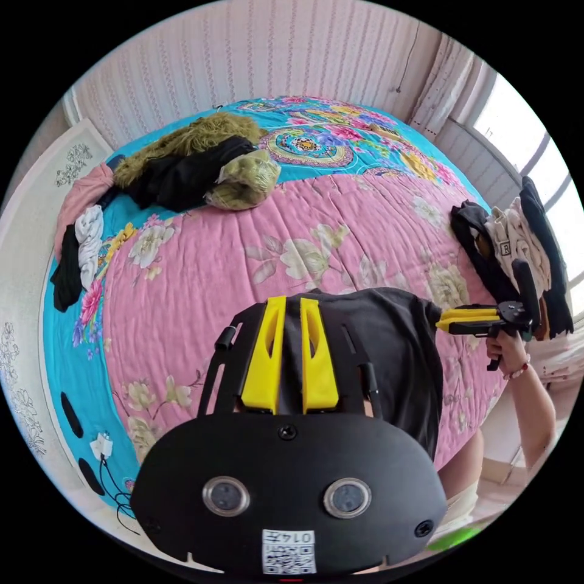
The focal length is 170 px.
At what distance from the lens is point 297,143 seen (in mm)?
398

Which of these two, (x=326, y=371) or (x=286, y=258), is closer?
(x=326, y=371)

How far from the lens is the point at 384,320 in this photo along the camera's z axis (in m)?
0.264

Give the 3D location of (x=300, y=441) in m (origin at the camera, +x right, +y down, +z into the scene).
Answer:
(0.002, 0.046, 0.043)

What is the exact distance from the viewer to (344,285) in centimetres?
27.4

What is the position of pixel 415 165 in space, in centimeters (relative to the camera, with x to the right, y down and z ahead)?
(48.5, -52.6, 45.1)

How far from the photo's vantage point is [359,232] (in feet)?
1.011

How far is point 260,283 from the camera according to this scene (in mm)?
262

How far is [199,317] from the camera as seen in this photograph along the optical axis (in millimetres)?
238

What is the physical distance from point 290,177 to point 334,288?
0.287 meters

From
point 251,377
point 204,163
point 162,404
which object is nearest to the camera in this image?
point 251,377

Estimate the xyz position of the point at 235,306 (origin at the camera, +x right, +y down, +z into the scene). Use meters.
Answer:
(-0.088, 0.014, 0.249)

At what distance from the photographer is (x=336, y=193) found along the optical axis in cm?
33.9

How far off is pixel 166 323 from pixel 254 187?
275mm

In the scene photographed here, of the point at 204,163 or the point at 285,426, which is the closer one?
the point at 285,426

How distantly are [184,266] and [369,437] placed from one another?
326 millimetres

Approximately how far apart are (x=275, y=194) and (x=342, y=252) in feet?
0.621

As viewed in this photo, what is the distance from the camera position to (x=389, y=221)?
32.7 cm

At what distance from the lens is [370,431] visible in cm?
4.4

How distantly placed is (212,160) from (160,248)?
0.664ft

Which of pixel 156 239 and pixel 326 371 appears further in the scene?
pixel 156 239

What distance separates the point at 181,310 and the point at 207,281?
0.208 ft

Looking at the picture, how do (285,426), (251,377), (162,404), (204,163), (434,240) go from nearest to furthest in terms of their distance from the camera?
(285,426), (251,377), (162,404), (204,163), (434,240)
